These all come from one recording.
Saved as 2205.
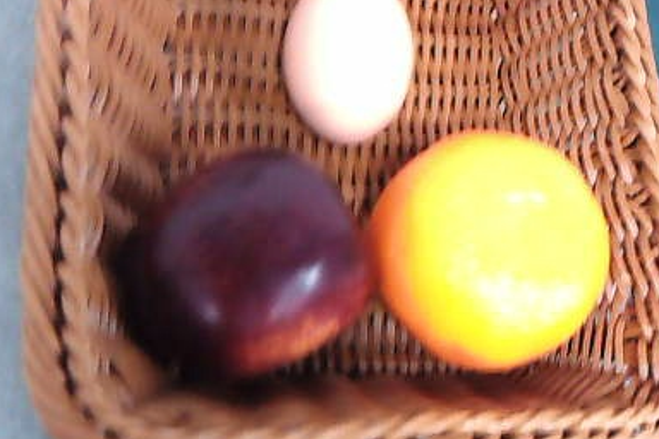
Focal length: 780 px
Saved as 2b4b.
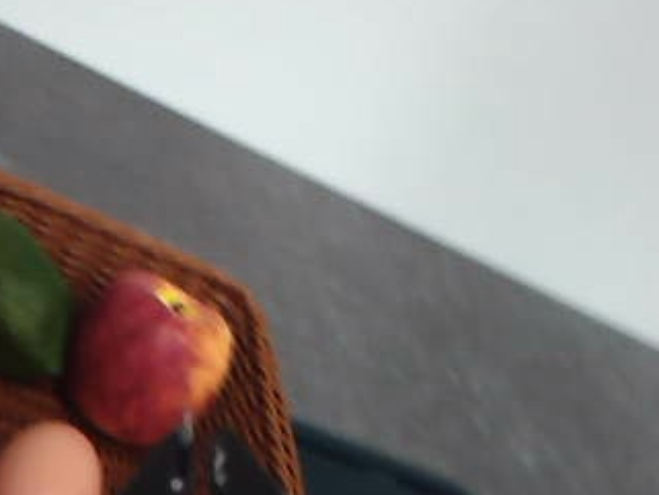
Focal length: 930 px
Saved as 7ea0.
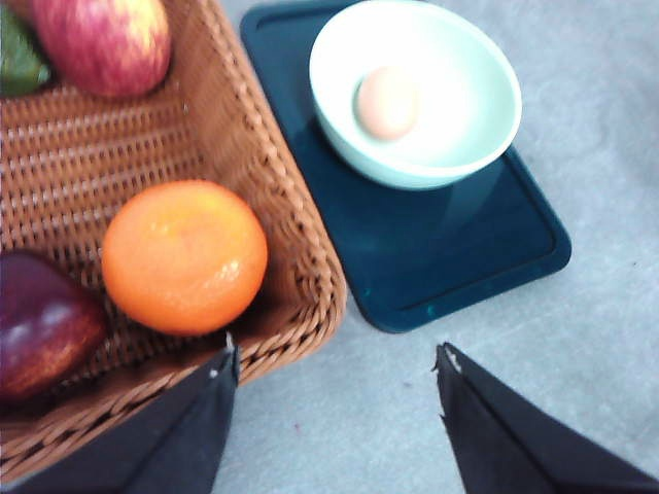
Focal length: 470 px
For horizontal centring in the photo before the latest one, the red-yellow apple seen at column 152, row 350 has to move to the right.
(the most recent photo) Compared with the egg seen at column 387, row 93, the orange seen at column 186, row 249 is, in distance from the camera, closer.
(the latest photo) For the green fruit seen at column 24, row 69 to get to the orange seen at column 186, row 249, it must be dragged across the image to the right.
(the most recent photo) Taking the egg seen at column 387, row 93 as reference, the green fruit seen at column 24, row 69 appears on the left side in the photo.
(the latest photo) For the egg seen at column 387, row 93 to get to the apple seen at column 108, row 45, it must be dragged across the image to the left.
